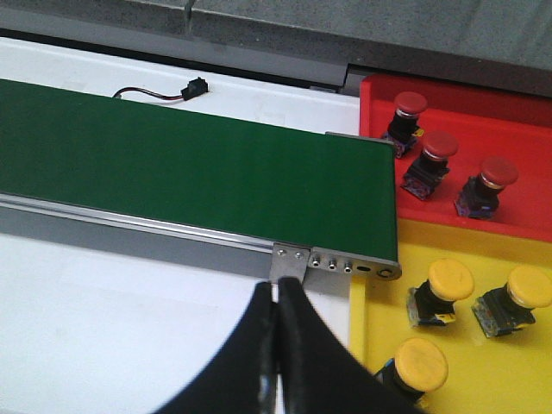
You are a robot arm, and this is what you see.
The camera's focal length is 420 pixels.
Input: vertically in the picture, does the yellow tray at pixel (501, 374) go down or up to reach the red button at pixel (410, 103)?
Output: up
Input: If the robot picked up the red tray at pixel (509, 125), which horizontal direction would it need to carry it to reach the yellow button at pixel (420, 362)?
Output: left
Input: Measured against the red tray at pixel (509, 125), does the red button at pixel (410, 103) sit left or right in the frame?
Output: left
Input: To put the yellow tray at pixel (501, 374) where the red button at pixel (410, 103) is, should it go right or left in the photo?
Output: left
